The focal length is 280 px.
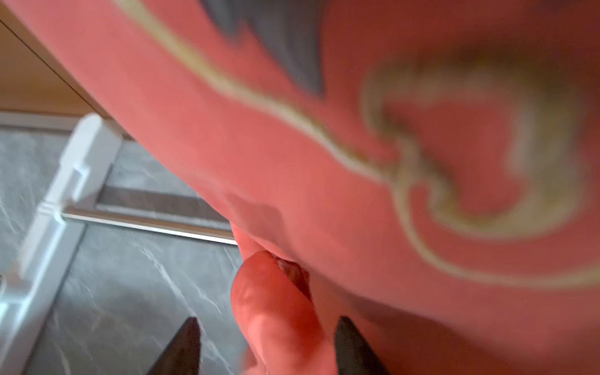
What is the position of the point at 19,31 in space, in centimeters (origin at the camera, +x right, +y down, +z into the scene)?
(-30.3, -15.7, 26.3)

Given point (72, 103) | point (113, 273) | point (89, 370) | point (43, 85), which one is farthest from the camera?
point (72, 103)

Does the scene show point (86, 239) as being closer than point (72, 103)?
Yes

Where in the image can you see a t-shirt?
[308, 186]

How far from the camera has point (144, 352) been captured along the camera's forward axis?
0.888ft

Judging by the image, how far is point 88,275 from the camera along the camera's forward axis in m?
0.299

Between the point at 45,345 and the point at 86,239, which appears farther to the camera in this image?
the point at 86,239

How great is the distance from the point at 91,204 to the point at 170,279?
5.43 inches

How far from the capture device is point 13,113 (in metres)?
0.396

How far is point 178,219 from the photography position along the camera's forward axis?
12.60 inches

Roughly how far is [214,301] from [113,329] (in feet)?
0.350

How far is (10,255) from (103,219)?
148 mm

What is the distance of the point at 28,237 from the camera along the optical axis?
271mm

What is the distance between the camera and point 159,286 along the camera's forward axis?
29.5cm

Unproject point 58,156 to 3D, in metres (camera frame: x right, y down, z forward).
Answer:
(-0.340, -0.040, 0.360)

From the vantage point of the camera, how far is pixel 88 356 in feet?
0.883

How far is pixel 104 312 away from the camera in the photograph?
0.284 metres

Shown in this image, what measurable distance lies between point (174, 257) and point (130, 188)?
10.9 cm
